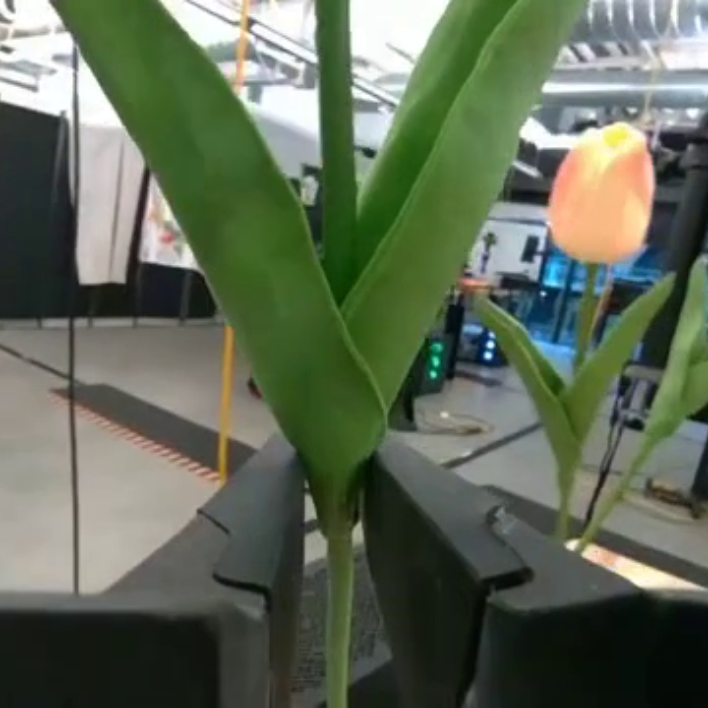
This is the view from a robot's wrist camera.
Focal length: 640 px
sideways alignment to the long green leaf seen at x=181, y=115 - 21mm to the left
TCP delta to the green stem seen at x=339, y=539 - 0mm to the right, then 3mm down, then 15mm back
